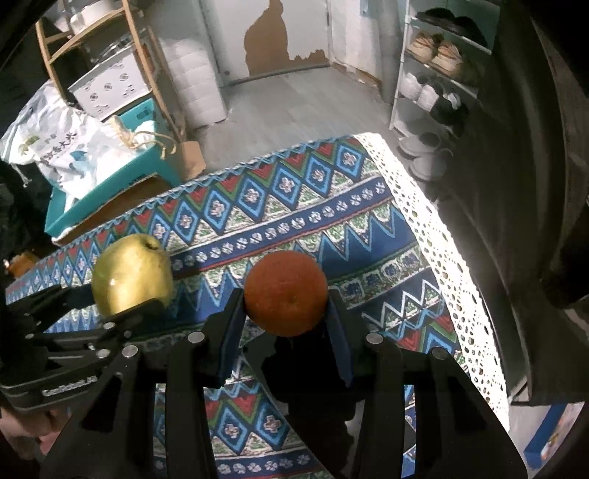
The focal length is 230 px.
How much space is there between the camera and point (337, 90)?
1052 mm

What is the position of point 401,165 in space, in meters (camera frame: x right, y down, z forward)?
(0.124, -0.078, 0.211)

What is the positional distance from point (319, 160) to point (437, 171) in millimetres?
660

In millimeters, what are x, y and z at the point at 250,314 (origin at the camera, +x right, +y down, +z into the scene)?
(-17, 38, 109)

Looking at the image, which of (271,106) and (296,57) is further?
(296,57)

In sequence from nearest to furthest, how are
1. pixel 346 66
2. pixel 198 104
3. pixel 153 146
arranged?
pixel 153 146 < pixel 198 104 < pixel 346 66

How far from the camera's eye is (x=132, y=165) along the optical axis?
0.338m

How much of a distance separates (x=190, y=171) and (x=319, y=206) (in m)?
0.401

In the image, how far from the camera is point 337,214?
0.211m

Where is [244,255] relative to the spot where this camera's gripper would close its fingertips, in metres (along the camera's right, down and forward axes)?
(-0.039, -0.021, 0.082)

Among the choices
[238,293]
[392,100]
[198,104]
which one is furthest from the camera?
[392,100]

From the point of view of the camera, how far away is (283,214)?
0.220 metres

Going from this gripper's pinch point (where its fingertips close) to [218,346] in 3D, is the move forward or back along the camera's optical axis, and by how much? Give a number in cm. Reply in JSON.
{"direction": "back", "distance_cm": 5.4}

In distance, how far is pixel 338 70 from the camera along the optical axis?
4.008 feet

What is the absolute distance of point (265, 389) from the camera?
0.148 metres

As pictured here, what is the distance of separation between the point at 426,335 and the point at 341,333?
0.117m

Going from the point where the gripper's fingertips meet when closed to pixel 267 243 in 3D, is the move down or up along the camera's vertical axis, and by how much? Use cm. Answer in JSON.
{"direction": "up", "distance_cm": 3.2}

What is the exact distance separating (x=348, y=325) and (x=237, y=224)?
0.159 metres

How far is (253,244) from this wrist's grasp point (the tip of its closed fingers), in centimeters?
9.5

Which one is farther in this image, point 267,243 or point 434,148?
point 434,148

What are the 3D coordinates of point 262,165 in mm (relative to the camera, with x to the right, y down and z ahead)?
(-23, -78, 233)

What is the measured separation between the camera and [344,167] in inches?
8.50

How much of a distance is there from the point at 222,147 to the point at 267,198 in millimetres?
770

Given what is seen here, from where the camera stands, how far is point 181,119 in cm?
75.4

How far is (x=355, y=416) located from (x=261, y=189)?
0.725ft

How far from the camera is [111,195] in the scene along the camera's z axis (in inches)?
13.85

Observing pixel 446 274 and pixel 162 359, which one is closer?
pixel 162 359
